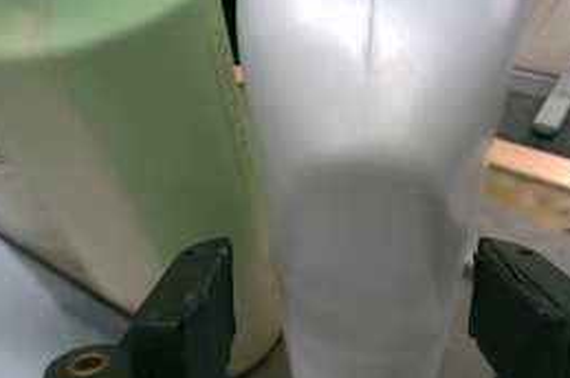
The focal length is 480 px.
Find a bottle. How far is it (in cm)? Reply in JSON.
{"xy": [86, 64], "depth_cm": 11.2}
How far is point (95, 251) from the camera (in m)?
0.17
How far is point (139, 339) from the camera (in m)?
0.07
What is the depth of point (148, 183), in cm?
14.2
